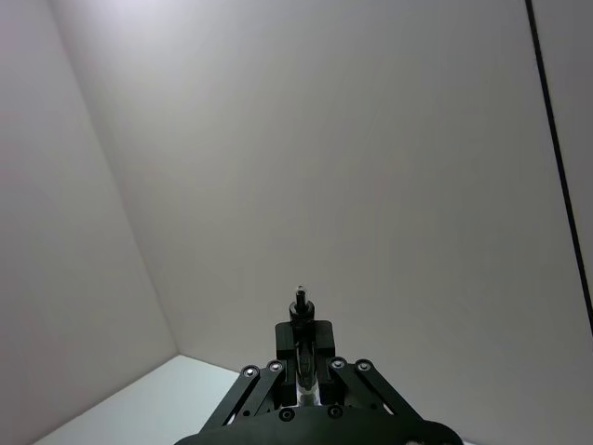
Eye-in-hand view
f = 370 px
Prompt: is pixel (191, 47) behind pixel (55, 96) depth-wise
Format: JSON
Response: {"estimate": false}

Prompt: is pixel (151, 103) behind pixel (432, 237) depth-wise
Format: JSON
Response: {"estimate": true}

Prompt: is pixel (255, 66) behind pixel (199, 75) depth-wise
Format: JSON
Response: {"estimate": false}

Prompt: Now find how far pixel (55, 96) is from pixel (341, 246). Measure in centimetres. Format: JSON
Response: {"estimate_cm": 76.4}

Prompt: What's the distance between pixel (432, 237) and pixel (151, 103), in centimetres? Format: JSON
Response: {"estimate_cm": 57.6}

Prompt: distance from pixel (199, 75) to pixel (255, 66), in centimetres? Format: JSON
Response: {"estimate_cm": 12.8}

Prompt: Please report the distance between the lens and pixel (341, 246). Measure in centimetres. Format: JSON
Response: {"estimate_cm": 52.2}

